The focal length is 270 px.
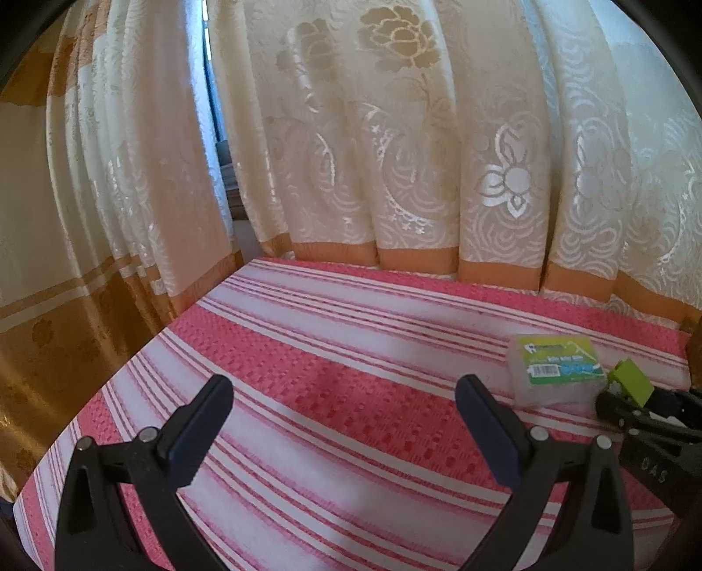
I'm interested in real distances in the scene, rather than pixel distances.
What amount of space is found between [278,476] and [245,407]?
0.06 m

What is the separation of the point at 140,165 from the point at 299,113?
0.19 m

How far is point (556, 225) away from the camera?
18.0 cm

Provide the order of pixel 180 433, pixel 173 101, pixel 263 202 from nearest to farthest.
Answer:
pixel 180 433, pixel 173 101, pixel 263 202

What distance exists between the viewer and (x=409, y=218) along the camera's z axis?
0.865 feet

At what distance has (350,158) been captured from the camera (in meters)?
0.25

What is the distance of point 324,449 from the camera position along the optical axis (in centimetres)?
15.0

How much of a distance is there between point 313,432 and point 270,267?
26.0cm

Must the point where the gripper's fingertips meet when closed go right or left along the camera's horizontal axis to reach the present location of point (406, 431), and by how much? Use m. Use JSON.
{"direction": "right", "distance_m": 0.040}

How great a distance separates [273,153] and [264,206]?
9.5 centimetres

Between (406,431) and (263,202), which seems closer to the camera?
(406,431)

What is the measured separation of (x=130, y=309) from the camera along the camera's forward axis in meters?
0.72

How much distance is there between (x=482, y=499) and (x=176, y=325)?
34.6 centimetres

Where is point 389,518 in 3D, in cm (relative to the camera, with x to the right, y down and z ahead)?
(2.5, 11.7, 10.7)

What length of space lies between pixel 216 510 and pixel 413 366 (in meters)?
0.17

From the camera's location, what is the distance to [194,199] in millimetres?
294

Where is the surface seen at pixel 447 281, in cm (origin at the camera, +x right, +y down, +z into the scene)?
(11.4, -2.0, 27.7)

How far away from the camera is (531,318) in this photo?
0.688 ft

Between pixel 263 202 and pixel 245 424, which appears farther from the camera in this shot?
pixel 263 202

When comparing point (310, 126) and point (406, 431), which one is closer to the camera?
point (406, 431)

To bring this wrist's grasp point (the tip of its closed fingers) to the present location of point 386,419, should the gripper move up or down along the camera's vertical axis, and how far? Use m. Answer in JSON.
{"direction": "down", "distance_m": 0.043}

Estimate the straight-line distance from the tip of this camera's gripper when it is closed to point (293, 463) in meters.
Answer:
0.07

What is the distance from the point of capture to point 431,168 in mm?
222

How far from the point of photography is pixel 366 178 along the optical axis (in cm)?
25.6

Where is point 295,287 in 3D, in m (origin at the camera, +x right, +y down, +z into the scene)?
(-0.057, -0.016, 0.313)

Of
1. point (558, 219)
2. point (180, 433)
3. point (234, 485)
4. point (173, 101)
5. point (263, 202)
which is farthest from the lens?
point (263, 202)

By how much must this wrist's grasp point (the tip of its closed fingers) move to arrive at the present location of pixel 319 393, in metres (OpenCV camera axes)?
(-0.017, 0.033, 0.056)
